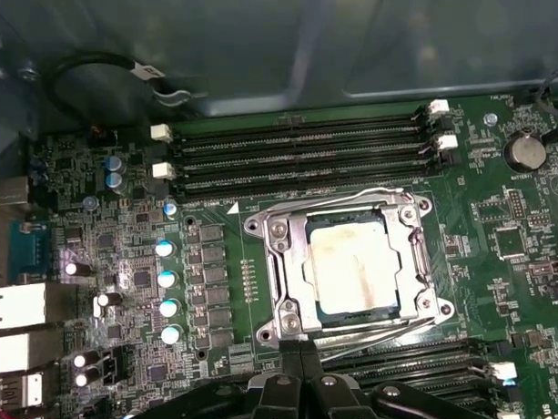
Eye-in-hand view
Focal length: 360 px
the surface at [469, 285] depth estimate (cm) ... 19.1
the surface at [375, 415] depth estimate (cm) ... 8.7
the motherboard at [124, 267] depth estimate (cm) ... 18.0
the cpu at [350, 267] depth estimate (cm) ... 18.0
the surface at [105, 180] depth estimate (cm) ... 18.8
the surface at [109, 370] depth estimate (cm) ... 16.1
